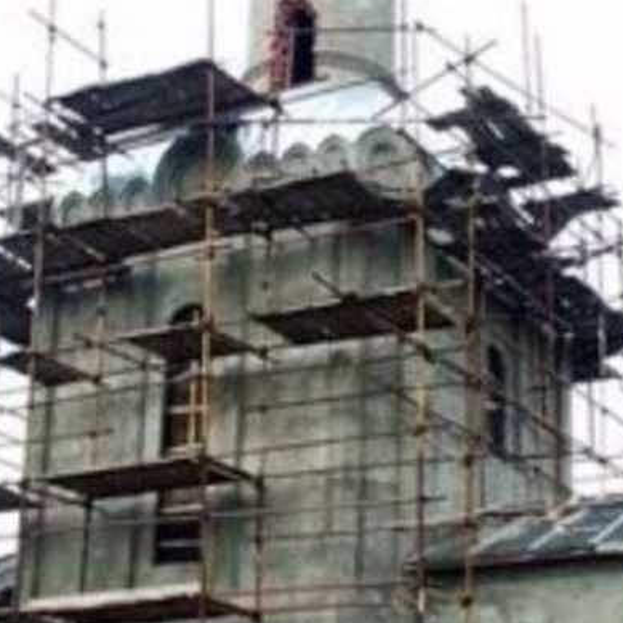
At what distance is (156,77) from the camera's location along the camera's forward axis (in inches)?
936

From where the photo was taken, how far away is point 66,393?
953 inches

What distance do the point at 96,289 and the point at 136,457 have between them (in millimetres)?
2425

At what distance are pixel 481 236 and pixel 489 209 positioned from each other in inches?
17.4

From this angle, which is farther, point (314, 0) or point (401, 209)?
point (314, 0)

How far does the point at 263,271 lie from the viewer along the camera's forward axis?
76.1ft

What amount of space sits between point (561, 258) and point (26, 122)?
7295 mm

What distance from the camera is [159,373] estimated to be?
77.3 ft

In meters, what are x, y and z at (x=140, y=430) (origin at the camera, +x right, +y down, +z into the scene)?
(-2.11, 1.46, 23.46)

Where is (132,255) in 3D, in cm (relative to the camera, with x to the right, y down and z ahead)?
(-225, -70, 2386)

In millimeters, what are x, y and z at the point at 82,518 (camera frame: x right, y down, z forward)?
(-2816, 2541, 23376)

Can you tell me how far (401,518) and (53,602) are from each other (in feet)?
13.5

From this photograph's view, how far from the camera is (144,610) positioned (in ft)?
70.1

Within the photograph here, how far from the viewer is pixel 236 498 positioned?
871 inches

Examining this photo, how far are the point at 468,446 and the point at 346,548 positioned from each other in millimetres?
2007

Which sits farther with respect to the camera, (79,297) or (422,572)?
(79,297)

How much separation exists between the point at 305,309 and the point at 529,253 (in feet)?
14.1

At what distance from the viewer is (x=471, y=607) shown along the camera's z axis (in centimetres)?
2083

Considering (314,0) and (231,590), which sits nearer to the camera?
(231,590)

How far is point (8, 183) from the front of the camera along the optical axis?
1010 inches

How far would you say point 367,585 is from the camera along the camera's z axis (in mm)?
21116
